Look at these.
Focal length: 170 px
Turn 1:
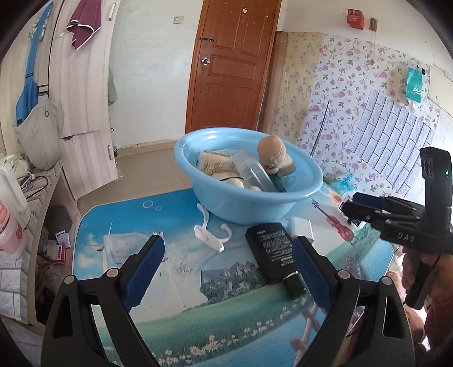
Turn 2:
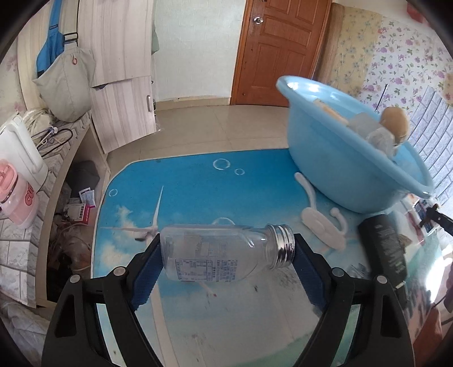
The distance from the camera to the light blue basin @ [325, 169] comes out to 15.0 centimetres.
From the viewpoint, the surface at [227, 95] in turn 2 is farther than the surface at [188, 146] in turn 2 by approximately 38.7 centimetres.
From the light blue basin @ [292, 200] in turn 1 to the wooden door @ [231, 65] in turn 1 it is 171.6 centimetres.
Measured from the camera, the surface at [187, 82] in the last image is 123.5 centimetres away.
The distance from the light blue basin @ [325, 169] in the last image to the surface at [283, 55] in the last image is 167.2 centimetres.
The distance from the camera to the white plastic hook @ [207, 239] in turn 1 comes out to 22.6 centimetres.
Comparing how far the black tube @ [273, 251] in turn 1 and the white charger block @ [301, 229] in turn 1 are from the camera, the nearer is the black tube.
